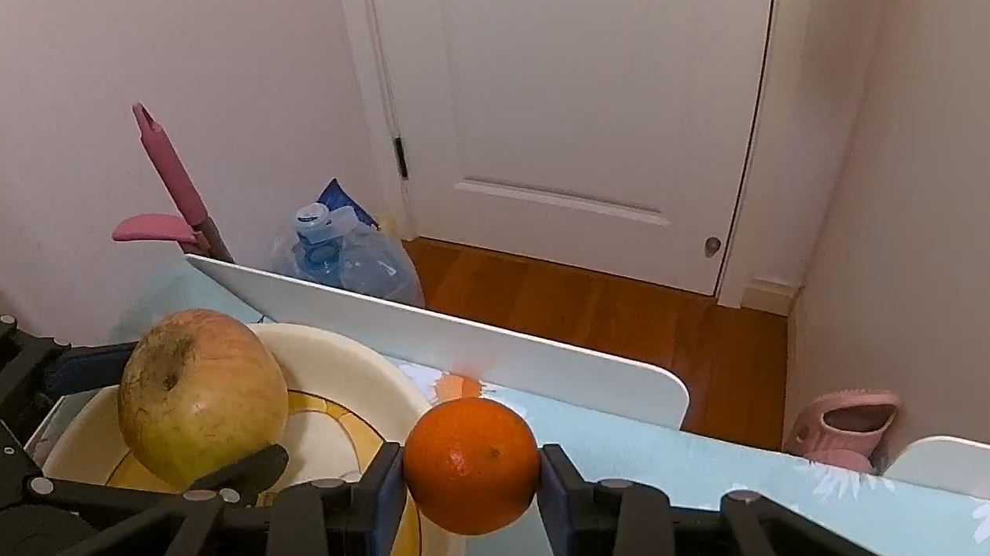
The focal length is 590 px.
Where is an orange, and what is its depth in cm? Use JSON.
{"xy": [471, 464], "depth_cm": 12.3}
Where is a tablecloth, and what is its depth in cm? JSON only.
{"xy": [733, 473], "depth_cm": 22.5}
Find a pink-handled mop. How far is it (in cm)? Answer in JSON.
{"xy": [175, 172], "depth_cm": 40.9}
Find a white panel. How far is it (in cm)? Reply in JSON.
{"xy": [459, 338], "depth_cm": 25.4}
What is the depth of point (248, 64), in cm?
87.8
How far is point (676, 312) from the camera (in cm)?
127.7
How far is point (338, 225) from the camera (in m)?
0.862
